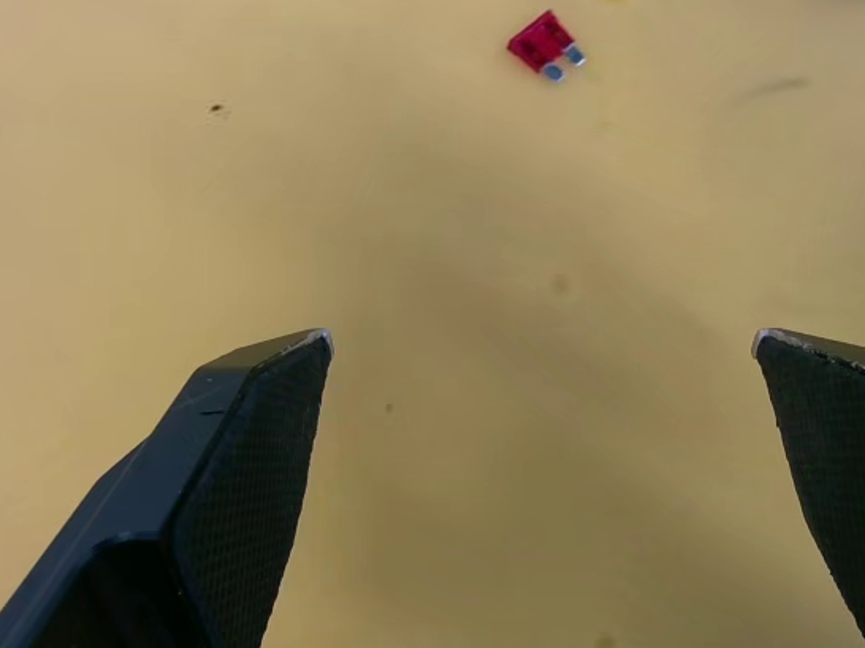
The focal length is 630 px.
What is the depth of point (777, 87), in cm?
18.7
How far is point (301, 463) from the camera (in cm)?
8.8
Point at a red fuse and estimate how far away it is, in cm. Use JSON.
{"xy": [542, 41], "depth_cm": 17.8}
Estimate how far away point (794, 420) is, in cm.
9.1
